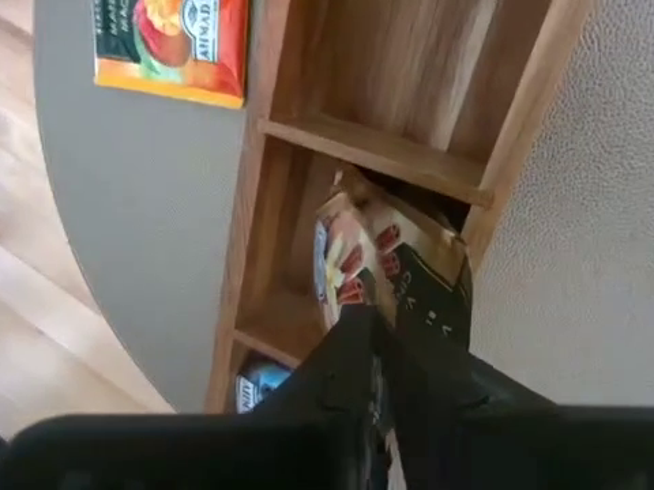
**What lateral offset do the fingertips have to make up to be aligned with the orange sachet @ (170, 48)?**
8 centimetres to the left

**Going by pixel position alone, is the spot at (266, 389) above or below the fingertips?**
Below

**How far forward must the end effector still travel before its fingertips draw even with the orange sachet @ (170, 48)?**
10 centimetres

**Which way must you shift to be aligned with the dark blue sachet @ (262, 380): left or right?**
Left

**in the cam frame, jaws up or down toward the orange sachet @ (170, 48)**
Up

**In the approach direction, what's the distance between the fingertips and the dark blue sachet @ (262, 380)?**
5 centimetres

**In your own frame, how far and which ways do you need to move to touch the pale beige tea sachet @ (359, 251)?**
0 centimetres to the left, 1 centimetre up, 2 centimetres forward

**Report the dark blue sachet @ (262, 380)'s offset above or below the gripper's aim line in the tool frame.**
5 centimetres down

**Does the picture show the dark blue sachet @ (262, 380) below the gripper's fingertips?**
Yes

